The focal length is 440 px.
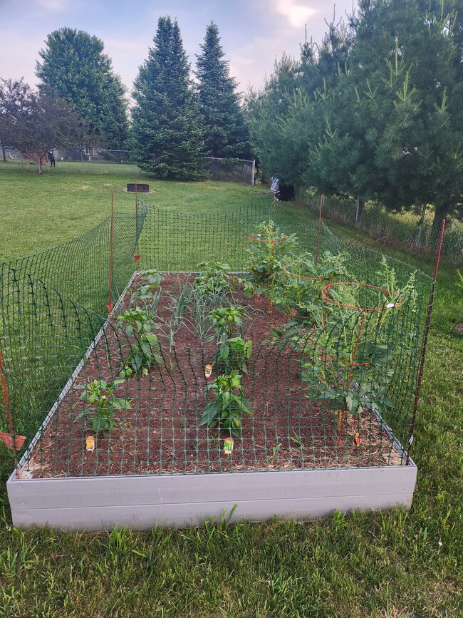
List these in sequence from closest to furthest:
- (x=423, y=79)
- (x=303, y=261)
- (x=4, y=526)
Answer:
(x=4, y=526), (x=303, y=261), (x=423, y=79)

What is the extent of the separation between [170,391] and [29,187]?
15708 millimetres

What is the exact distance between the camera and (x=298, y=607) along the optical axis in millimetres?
1784

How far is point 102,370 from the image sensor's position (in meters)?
3.17

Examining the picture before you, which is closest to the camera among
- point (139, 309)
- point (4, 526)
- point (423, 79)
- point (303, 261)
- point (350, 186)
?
point (4, 526)

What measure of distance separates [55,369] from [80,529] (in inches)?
59.5

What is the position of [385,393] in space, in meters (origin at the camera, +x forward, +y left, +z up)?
(2.36, -0.82, -0.45)

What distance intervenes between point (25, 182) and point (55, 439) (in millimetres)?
17583

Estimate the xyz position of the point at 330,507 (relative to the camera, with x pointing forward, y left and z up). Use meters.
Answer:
(2.28, -0.51, -1.02)

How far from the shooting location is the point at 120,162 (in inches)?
1090

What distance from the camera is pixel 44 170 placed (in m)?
21.2

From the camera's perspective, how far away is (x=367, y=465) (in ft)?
7.70

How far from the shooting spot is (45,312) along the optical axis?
14.9 feet

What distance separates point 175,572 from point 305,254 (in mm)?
2937

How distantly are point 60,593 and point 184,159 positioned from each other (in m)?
21.6

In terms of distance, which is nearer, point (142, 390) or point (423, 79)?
point (142, 390)

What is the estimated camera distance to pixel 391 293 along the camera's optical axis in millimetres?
2482

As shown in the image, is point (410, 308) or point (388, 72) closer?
point (410, 308)

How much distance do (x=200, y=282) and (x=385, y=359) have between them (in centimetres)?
223

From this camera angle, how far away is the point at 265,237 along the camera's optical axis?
5.54 metres

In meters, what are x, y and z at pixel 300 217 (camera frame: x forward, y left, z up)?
(12.43, -1.95, 2.58)

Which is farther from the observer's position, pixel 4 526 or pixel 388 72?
pixel 388 72

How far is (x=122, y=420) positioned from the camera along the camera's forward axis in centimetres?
243
